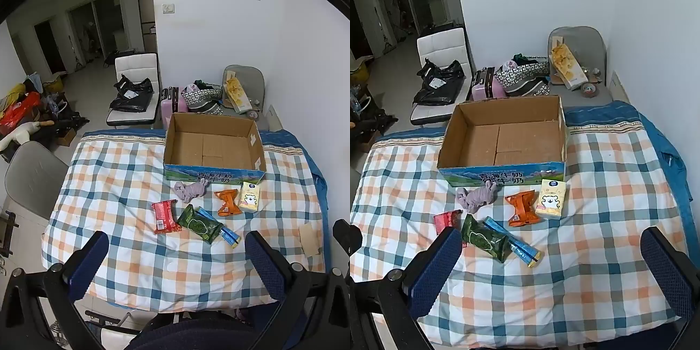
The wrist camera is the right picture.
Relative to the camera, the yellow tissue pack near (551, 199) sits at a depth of 24.5 inches.
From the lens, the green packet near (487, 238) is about 22.5 inches away.
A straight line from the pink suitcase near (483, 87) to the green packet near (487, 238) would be 51.2 inches long.
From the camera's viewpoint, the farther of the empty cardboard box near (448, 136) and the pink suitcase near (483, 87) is the pink suitcase.
